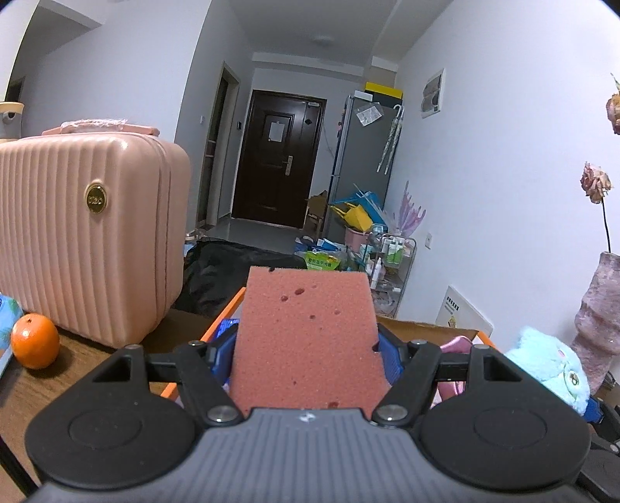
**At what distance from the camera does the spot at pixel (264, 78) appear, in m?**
3.855m

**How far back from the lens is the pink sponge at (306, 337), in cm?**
13.0cm

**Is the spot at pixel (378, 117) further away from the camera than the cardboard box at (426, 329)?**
Yes

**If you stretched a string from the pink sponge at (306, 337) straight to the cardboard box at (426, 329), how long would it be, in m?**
0.271m

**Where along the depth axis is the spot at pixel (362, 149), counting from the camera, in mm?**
2611mm

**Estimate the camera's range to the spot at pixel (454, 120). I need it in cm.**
141.0cm

